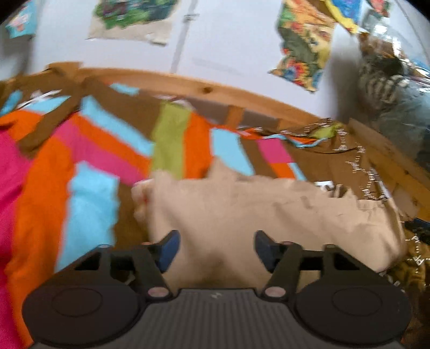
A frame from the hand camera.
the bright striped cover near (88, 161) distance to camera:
243 mm
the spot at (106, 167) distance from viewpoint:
265 mm
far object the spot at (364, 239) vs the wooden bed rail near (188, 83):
the wooden bed rail near (188, 83)
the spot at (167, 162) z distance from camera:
385 mm
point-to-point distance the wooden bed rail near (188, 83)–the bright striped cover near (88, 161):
377 mm
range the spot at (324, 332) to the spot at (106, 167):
307 mm
